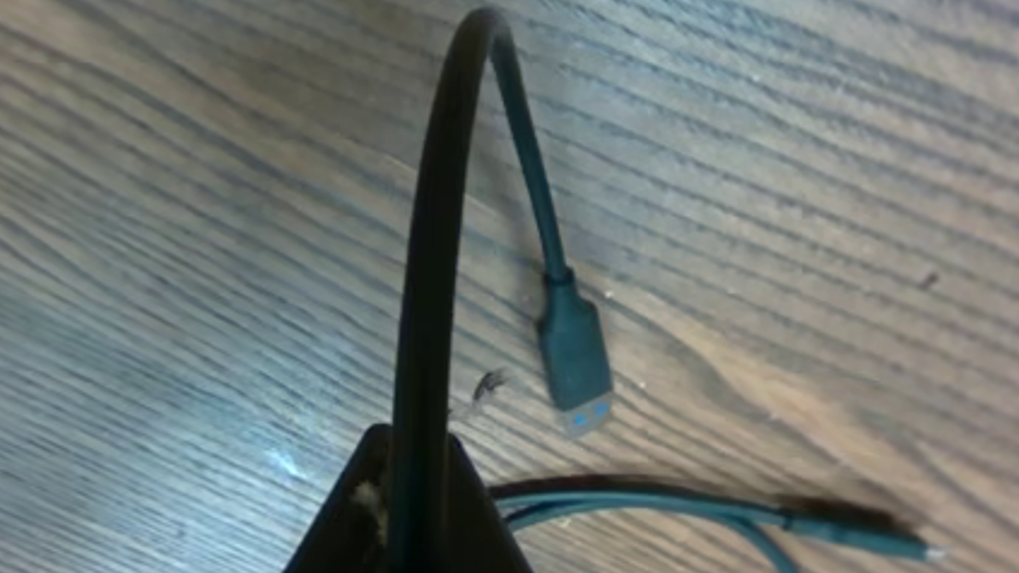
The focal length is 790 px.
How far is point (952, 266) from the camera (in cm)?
18.3
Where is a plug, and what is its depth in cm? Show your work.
Pixel: (579, 381)
Endpoints: (542, 360), (603, 346)
Size in the image = sqrt((603 - 542)**2 + (360 - 346)**2) = 63 px
Real size ~ 1.5 cm
Depth = focal length * real size / size in the image = 790 * 1.5 / 63 = 18.8 cm
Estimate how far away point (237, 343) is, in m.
0.187
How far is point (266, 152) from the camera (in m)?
0.174
